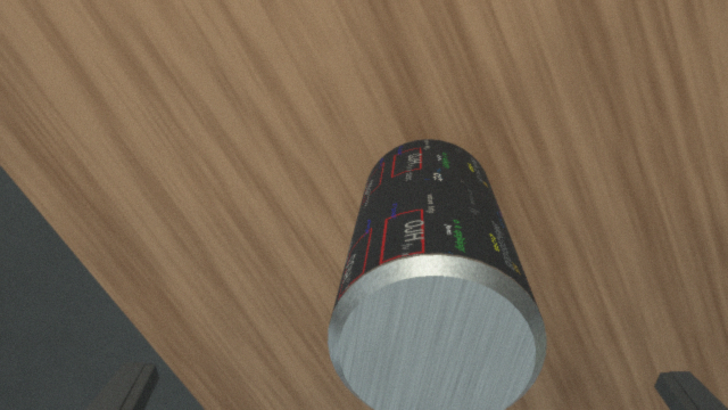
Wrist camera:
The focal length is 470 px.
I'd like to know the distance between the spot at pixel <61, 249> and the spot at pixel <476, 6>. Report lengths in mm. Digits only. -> 276
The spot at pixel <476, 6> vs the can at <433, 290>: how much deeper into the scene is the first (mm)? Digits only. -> 80
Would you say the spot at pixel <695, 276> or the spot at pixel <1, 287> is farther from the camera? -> spot at pixel <1, 287>
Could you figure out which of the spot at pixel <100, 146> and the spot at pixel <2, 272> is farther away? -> spot at pixel <2, 272>
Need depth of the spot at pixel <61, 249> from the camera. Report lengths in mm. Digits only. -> 290
